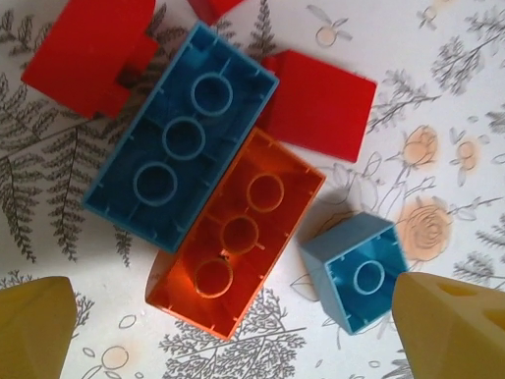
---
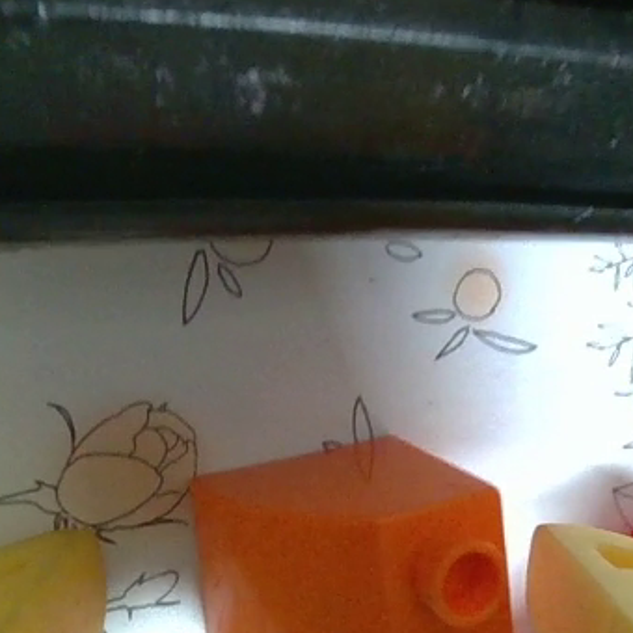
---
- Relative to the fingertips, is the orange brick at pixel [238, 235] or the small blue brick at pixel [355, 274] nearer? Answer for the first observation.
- The orange brick, it's closer.
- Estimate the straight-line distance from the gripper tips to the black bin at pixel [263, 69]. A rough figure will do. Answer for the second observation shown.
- Around 0.06 m, I'd say.
